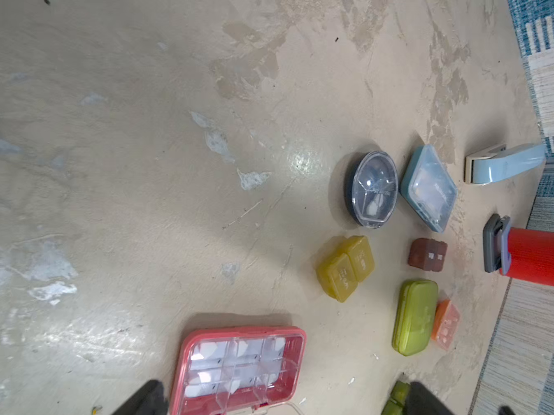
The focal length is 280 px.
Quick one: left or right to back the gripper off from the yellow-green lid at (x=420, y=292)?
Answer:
Left
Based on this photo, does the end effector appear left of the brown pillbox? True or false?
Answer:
True
